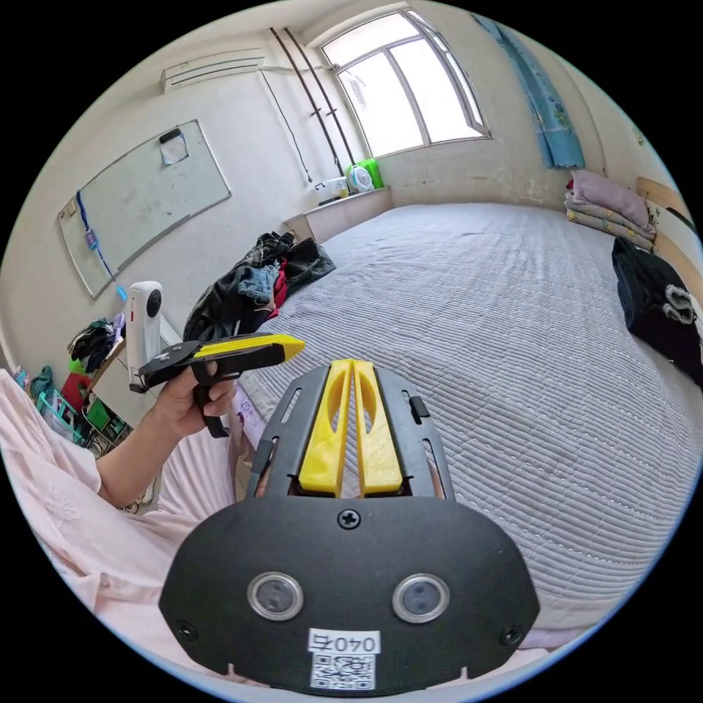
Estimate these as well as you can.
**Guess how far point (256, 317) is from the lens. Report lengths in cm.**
76.8

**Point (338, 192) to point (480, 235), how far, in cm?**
186.8

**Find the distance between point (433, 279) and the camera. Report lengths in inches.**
25.2

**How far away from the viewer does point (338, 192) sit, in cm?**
192.0

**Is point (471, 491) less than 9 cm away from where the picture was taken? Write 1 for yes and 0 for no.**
0

